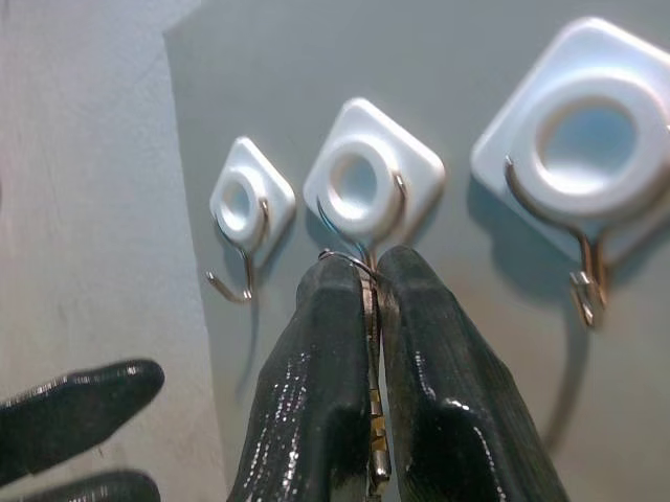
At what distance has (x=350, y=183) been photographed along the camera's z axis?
141mm

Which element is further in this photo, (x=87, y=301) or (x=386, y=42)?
(x=87, y=301)

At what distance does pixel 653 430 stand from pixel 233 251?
16.2 cm

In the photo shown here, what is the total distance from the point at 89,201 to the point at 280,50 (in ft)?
0.706

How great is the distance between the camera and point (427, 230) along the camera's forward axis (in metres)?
0.129

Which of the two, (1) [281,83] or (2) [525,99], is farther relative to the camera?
(1) [281,83]

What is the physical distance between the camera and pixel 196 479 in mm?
235

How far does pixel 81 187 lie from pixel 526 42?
316mm

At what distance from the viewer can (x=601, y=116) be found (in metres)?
0.091

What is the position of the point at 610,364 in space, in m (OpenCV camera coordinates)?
(0.065, 0.027, 0.101)

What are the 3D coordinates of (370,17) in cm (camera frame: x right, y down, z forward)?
(1.1, -7.4, 13.4)

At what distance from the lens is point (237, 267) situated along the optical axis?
0.652ft

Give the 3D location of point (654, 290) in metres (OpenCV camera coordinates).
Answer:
(0.070, 0.009, 0.093)

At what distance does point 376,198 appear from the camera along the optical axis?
0.131 meters

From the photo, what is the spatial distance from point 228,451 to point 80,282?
19.1 cm

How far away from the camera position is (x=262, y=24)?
170mm

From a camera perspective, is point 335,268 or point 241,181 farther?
point 241,181

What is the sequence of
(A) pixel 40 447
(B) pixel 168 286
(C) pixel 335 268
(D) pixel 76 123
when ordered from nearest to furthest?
(C) pixel 335 268 < (A) pixel 40 447 < (B) pixel 168 286 < (D) pixel 76 123

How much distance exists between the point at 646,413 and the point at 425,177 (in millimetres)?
78

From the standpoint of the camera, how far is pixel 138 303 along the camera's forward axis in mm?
264

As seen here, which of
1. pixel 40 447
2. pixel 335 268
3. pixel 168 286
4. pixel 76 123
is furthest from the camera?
pixel 76 123

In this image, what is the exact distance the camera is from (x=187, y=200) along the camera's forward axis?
0.733 feet

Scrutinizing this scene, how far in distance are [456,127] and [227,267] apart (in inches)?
5.06
